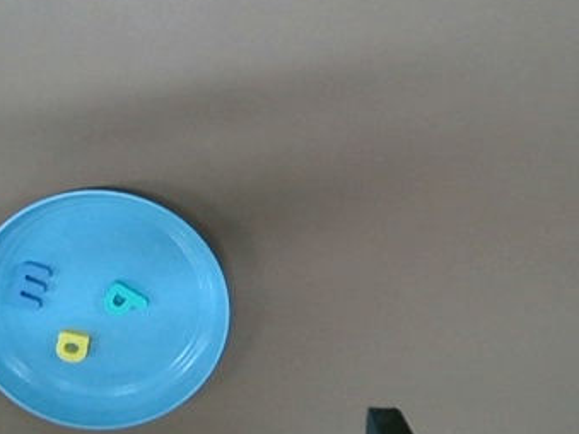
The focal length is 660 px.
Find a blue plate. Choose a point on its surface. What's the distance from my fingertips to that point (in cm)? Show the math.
Where the fingertips would meet: at (173, 423), depth ≈ 16.4 cm
Blue plate: at (98, 306), depth ≈ 51.9 cm
Ahead = object depth - fingertip depth = 51.9 - 16.4 = 35.5 cm
Right of the fingertips ≈ -8.1 cm
Down from the fingertips ≈ 4.2 cm
Total distance = √(ahead² + right² + down²) = √(35.5² + (-8.1)² + 4.2²) = 36.7 cm
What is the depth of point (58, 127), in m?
0.487
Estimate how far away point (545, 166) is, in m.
0.519
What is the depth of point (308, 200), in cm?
51.3
